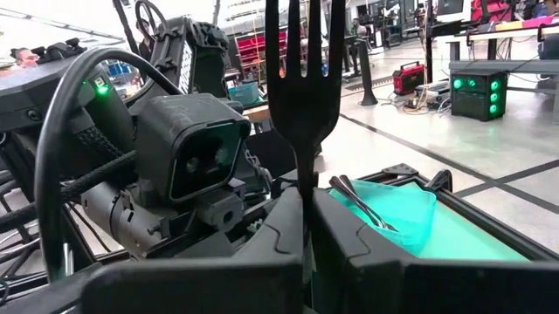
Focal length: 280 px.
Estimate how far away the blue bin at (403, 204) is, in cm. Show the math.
True size ~ 17.4 cm
Edges: (352, 182), (430, 228)
Apparent size = sqrt((430 - 352)**2 + (228 - 182)**2) = 91 px
Distance from the camera = focal length * true size / apparent size = 280 * 17.4 / 91 = 53.5 cm
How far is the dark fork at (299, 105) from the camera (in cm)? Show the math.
True size ~ 2.4 cm
Edges: (269, 105), (339, 105)
Apparent size = 339 - 269 = 70 px
Distance from the camera = focal length * true size / apparent size = 280 * 2.4 / 70 = 9.6 cm
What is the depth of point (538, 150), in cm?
214.9
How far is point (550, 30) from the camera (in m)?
2.213
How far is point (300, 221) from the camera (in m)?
0.076
